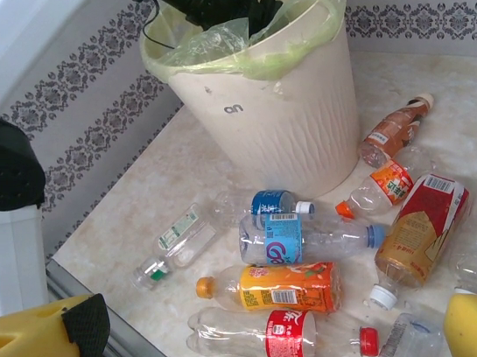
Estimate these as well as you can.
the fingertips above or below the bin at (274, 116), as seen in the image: below
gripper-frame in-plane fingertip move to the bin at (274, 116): right by 0.001 metres; down by 0.038 metres
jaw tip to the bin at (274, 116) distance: 0.340 metres
